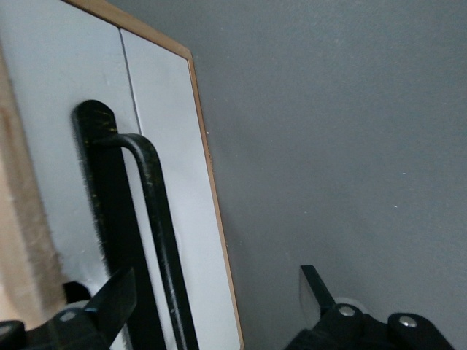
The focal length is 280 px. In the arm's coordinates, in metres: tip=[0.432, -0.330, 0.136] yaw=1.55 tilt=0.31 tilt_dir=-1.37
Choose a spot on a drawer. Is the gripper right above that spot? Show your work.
Drawer: pixel (66, 146)
Where the gripper would land: (267, 214)
Error right in the image ≈ -0.065 m
Error up in the image ≈ 0.082 m
Image right, in the arm's axes = (cos(yaw), sin(yaw)) = (cos(1.55), sin(1.55)) = (0.021, 1.000)
Image up, in the arm's axes = (-sin(yaw), cos(yaw)) = (-1.000, 0.021)
Move = error right × image right + error up × image up = -0.065 × (0.021, 1.000) + 0.082 × (-1.000, 0.021) = (-0.083, -0.063) m
New position = tip + move = (0.432, -0.330) + (-0.083, -0.063) = (0.349, -0.393) m
Length of the move = √((-0.083)² + (-0.063)²) = 0.104 m
Lined up (within 0.02 m)? 0.104 ≥ 0.02, so no
